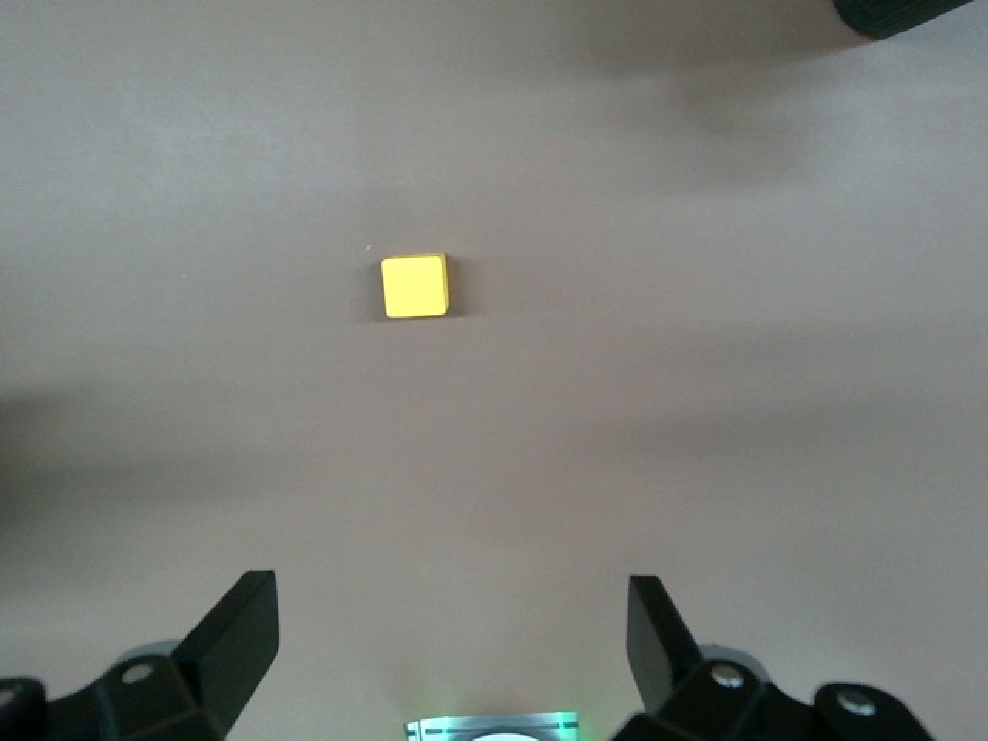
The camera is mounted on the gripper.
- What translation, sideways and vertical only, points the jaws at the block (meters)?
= 0.054 to the left and 0.092 up
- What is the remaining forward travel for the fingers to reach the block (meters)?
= 0.351
